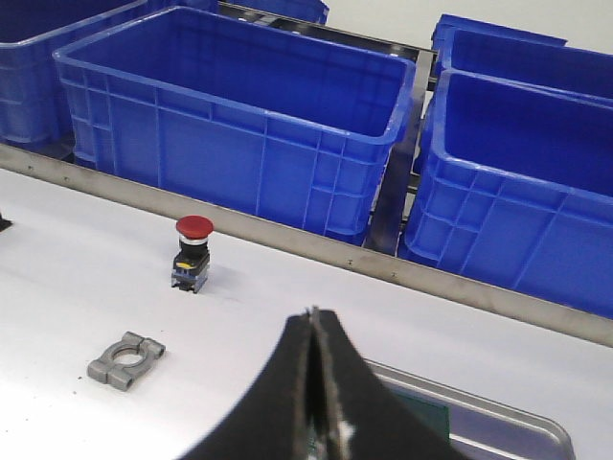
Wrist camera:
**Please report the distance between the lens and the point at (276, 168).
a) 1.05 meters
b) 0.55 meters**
b

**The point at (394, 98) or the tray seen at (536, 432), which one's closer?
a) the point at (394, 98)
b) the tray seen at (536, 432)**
b

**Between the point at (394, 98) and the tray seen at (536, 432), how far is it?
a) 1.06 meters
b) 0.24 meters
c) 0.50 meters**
c

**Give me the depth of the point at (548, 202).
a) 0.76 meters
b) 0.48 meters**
b

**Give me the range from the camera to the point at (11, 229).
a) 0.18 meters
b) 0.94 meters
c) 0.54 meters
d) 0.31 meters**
c

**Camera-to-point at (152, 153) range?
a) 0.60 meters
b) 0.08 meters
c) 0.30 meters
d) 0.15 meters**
a

